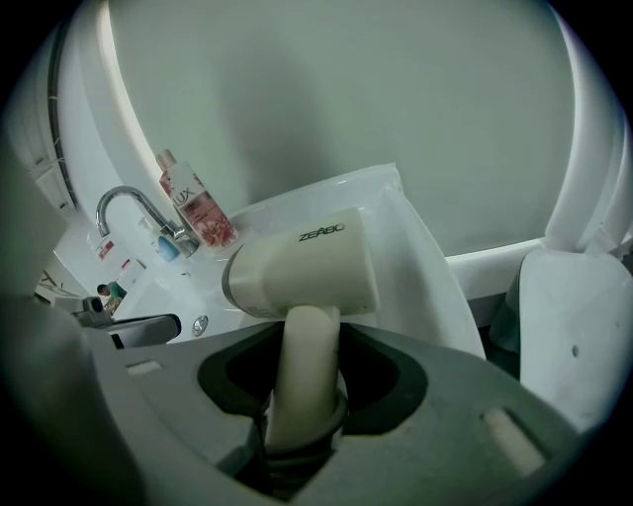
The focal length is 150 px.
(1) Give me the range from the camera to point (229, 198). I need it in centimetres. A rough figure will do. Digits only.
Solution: 42
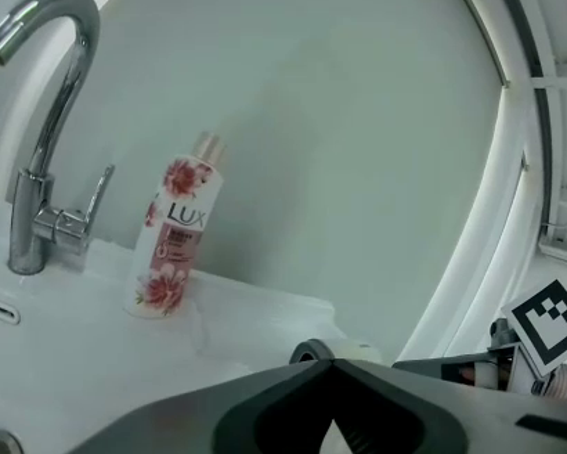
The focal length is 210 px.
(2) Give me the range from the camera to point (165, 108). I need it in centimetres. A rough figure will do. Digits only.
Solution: 36
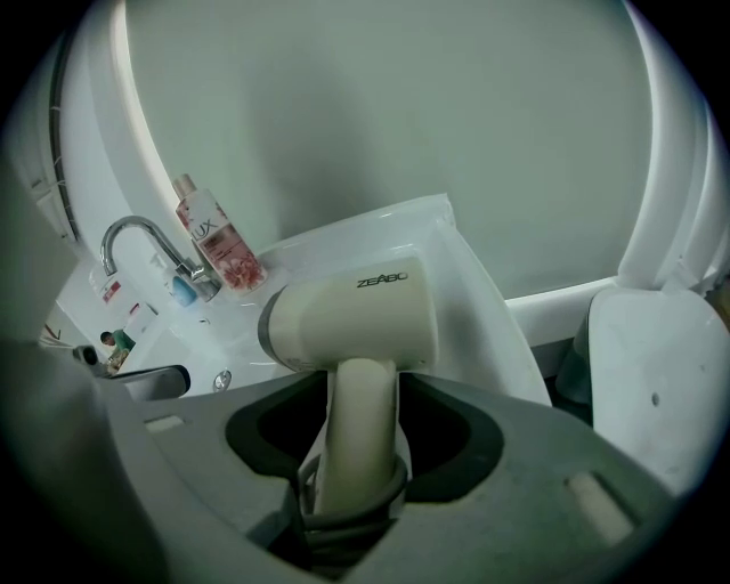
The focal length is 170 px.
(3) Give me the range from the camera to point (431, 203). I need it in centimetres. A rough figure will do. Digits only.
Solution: 21
